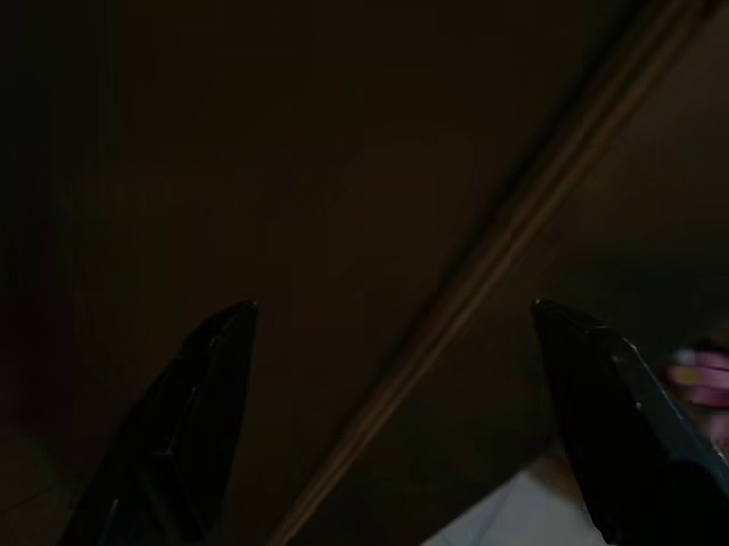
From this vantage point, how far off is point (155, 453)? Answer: It's roughly 2.6 in from the lens.
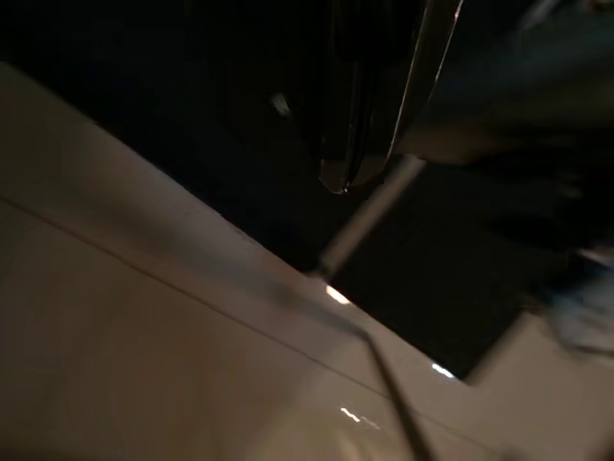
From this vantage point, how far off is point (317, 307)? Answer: It's roughly 35.7 in from the lens.
